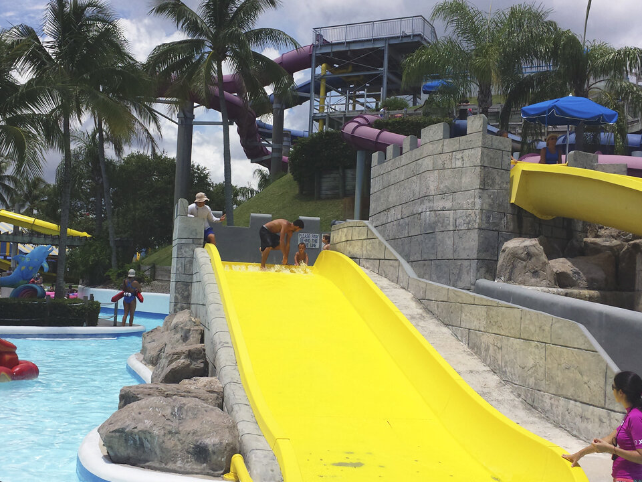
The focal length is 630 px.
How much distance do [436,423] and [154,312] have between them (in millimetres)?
20404

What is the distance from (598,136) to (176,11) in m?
15.3

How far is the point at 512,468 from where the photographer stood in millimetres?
6126

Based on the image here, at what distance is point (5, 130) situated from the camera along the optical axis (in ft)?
57.6

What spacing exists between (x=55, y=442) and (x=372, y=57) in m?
31.7

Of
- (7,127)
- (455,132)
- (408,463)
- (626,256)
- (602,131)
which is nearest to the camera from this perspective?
(408,463)

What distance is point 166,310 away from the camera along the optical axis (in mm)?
25540

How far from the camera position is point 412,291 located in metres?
10.3

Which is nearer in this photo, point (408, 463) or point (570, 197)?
point (408, 463)

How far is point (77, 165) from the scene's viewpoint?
4095cm

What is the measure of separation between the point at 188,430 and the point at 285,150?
3596 centimetres

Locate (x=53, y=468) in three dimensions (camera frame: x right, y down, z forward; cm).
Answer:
(-301, 256, 691)

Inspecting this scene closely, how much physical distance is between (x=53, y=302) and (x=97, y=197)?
19714mm

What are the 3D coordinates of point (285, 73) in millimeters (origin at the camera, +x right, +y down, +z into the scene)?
(-1355, -6311, 23541)

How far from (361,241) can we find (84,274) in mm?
21561

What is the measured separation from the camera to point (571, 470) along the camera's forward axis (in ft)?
17.8

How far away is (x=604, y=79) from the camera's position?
64.8 ft

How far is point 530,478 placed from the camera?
589cm

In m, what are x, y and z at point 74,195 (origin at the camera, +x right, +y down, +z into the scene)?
(-18.30, -3.35, 45.71)

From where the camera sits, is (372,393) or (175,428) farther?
(372,393)

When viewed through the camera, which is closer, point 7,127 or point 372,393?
point 372,393

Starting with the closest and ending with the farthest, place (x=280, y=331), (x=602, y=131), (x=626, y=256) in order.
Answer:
(x=280, y=331) < (x=626, y=256) < (x=602, y=131)

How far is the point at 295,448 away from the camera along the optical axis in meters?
6.16
